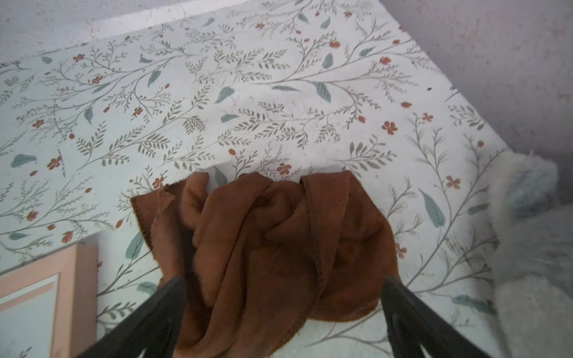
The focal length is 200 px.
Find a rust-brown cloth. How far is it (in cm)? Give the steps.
Position in the image: (287, 255)
Endpoints: (159, 284), (387, 221)
Size in pixels = √((387 − 159)² + (284 − 221)²) = 237 px
Physical size ≈ 18.5 cm
Distance from the camera = focal length × physical size / size in pixels = 200 × 18.5 / 237 = 15.6 cm
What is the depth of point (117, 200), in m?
0.217
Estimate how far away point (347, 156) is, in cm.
21.6
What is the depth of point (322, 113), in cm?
24.2
